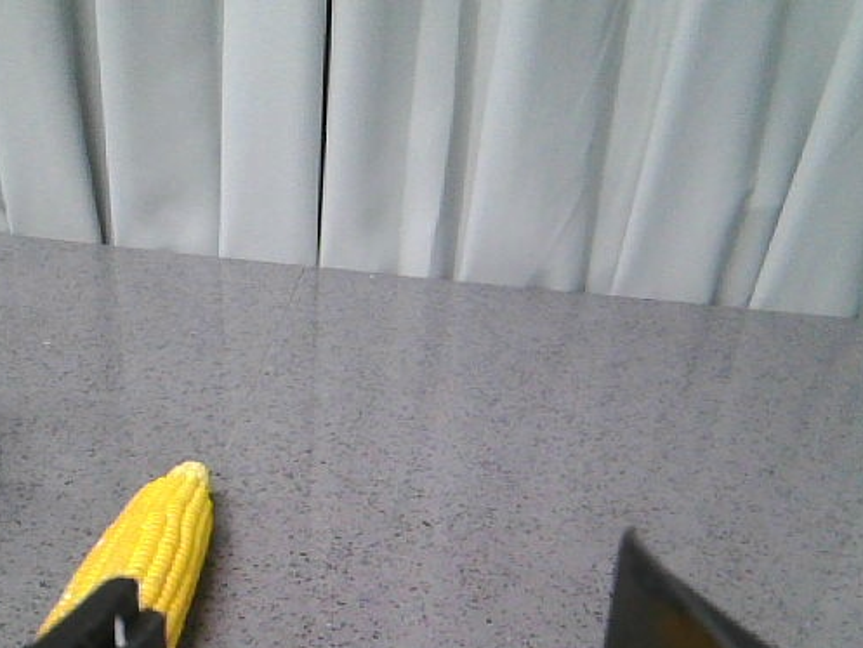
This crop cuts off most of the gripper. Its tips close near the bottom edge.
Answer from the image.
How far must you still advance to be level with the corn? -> About 9.0 inches
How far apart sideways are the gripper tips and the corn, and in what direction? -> Left by 3.8 inches
